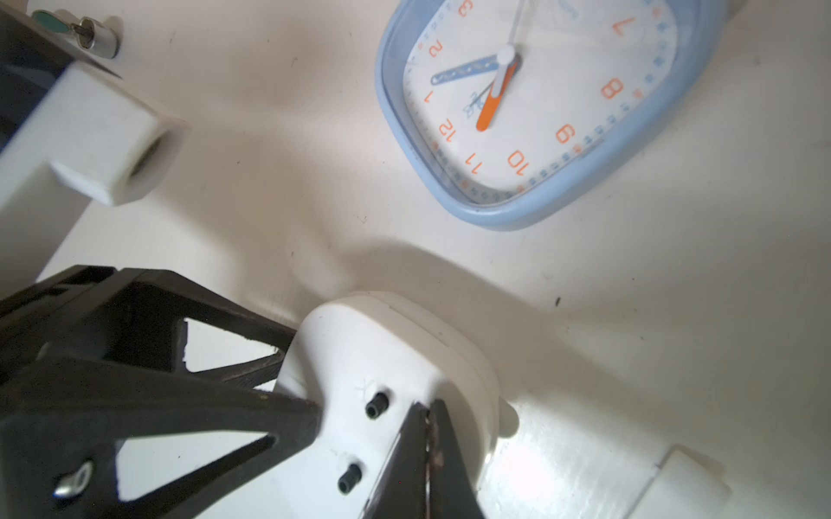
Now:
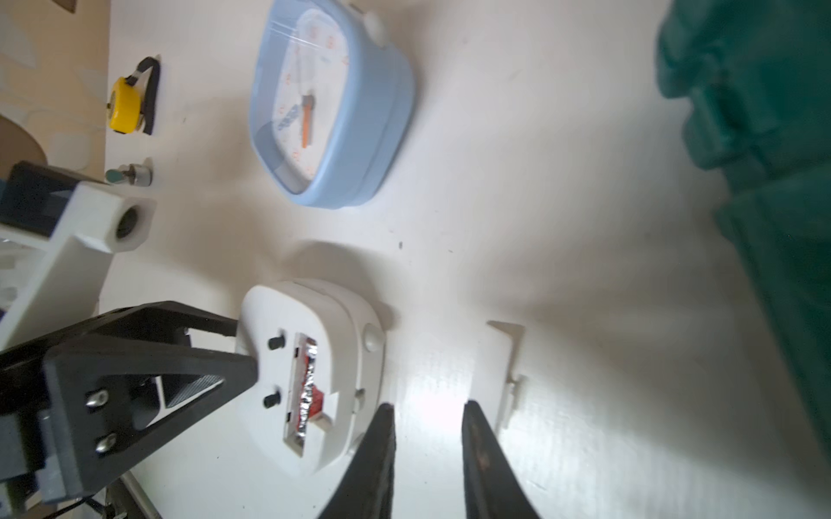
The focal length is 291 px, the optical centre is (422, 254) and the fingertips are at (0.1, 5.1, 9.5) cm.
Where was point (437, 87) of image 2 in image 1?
[688, 110]
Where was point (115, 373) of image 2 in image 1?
[114, 438]
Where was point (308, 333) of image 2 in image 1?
[427, 403]
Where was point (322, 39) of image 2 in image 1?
out of view
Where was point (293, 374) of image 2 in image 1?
[390, 452]
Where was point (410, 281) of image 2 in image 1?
[562, 353]
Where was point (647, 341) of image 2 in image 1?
out of view
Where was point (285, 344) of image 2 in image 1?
[389, 408]
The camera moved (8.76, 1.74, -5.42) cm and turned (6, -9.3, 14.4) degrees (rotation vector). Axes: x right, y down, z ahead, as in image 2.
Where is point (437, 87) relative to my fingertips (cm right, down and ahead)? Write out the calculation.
In image 1: (688, 110)
Lens distortion: small
Corrected for the turn = (688, 110) rotated by (-6, 9.3, -14.4) degrees = (719, 53)
Shift in x = 719 - 437 = 282 px
Pixels from centre = 719 - 422 = 297 px
Depth = (focal length × move right - pixels from centre × move ahead) / shift = (291 × 8.76 - 297 × (-5.42)) / 282 = (2549.16 - (-1609.74)) / 282 = 4158.9 / 282 = 14.7 cm
Right of the camera ≈ 0.8 cm
Down from the camera ≈ -7.8 cm
From the fingertips = (right, down, depth) - fingertips = (0.8, -7.8, 14.7) - (0.1, 5.1, 9.5) = (0.7, -12.9, 5.2) cm
Between the fingers? no
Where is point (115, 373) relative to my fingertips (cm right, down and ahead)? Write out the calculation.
In image 1: (114, 438)
Lens distortion: small
Corrected for the turn = (114, 438) rotated by (-6, 9.3, -14.4) degrees = (233, 518)
Shift in y = 518 - 373 = 145 px
Pixels from centre = 518 - 254 = 264 px
Depth = (focal length × move down - pixels from centre × move ahead) / shift = (291 × 1.74 - 264 × (-5.42)) / 145 = (506.34 - (-1430.88)) / 145 = 1937.22 / 145 = 13.4 cm
Right of the camera ≈ -14.2 cm
Down from the camera ≈ 5.1 cm
From the fingertips = (right, down, depth) - fingertips = (-14.2, 5.1, 13.4) - (0.1, 5.1, 9.5) = (-14.3, 0.0, 3.9) cm
Between the fingers? no
